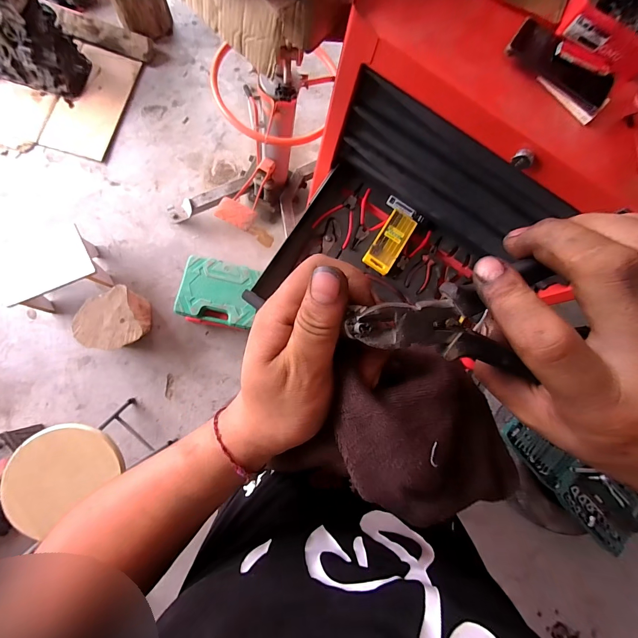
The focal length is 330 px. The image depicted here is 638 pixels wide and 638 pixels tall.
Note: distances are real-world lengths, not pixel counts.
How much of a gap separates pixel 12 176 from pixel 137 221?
56.4 centimetres

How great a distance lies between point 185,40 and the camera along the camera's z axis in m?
1.529

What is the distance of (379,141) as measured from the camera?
27.05 inches

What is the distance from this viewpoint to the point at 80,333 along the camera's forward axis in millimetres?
1145

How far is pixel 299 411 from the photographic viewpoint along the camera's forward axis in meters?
0.180

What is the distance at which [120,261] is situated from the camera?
1.351 m

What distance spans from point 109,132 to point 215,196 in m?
0.590

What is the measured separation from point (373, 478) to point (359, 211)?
0.715 metres

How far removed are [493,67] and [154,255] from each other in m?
1.300

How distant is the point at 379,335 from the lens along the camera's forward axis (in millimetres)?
171

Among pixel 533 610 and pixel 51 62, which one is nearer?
pixel 51 62

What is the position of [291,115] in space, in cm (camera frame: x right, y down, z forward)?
(-8.4, -62.7, 101.4)

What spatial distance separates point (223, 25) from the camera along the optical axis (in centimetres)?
54.7

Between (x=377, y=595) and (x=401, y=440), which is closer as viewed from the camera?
(x=401, y=440)

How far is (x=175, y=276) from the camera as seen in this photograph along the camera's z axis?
4.567 ft

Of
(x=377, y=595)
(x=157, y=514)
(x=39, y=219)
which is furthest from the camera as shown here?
(x=39, y=219)

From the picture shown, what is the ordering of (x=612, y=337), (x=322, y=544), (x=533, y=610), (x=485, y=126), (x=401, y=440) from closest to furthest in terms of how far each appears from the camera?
1. (x=612, y=337)
2. (x=401, y=440)
3. (x=322, y=544)
4. (x=485, y=126)
5. (x=533, y=610)

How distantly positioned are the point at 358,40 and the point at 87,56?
5.258ft

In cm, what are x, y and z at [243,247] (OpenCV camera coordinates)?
(-32.5, -31.1, 142.8)

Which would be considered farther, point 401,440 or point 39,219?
point 39,219

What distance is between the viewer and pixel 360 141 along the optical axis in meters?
0.702

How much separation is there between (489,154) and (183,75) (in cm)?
157.1

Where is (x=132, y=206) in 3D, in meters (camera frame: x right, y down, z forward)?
(-0.795, -0.481, 1.406)
